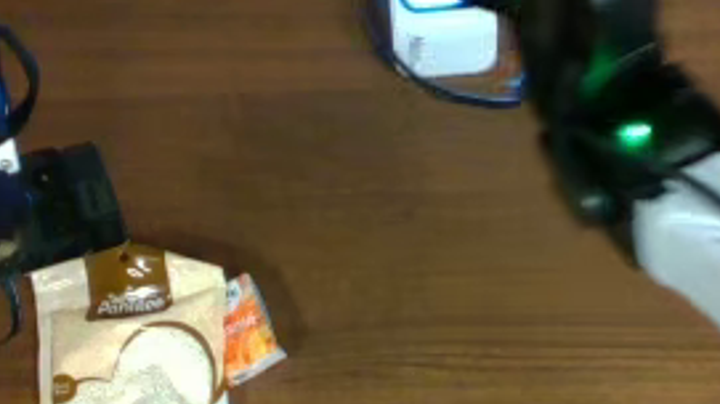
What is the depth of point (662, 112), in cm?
59.6
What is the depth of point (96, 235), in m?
0.74
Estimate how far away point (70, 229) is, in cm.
71.9
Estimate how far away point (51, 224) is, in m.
0.72
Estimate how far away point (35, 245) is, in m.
0.71
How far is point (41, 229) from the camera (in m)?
0.71
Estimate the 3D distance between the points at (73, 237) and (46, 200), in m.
0.03
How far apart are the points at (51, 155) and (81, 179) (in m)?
0.03
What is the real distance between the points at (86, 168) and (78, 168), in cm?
0.5
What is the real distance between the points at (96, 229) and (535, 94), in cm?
28.8
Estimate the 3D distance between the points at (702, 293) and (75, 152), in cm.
39.9
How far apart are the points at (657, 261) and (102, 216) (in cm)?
35.0
